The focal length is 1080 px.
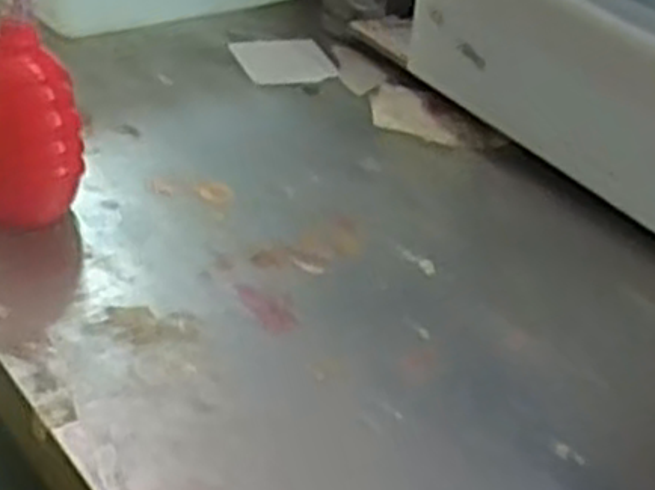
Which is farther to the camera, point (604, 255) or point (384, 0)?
point (384, 0)

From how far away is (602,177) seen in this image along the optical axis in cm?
95.2

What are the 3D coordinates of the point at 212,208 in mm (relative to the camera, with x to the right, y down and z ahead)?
(-95, -30, 889)

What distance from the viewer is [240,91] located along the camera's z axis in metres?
1.076

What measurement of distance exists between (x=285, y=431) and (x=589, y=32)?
16.81 inches

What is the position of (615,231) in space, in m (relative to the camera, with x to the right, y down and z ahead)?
(0.242, -0.012, 0.939)

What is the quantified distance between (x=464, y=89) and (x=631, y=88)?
0.693ft

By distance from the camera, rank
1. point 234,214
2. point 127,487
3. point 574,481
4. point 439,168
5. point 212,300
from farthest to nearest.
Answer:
point 439,168 → point 234,214 → point 212,300 → point 574,481 → point 127,487

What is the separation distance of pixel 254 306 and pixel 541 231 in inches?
11.12

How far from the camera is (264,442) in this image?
68.8cm

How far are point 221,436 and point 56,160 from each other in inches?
10.01

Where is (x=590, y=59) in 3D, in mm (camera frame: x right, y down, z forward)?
(216, -154, 905)

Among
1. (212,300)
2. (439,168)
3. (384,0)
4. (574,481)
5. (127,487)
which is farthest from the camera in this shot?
(384,0)

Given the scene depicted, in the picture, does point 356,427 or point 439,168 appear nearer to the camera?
point 356,427

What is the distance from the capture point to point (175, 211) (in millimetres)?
878

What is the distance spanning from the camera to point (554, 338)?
82.9 cm

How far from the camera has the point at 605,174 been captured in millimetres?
945

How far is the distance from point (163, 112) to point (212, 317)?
0.306 m

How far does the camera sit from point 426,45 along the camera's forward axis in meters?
1.083

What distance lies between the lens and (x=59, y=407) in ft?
2.214

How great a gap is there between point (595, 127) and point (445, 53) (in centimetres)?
18.6

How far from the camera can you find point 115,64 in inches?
41.23
